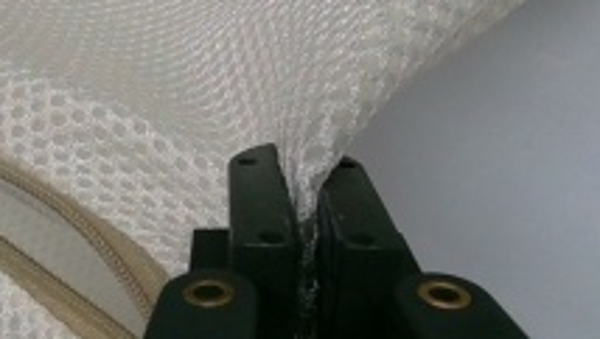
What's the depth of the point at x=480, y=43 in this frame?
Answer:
202mm
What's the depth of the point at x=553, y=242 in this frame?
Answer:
167mm
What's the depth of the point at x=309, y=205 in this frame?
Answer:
96mm
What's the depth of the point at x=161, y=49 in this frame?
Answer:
175mm
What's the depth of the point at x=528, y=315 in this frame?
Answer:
158mm
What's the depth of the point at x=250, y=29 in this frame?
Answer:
169mm
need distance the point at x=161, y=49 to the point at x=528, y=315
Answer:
122mm
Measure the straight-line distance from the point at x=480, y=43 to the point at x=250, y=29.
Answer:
78mm
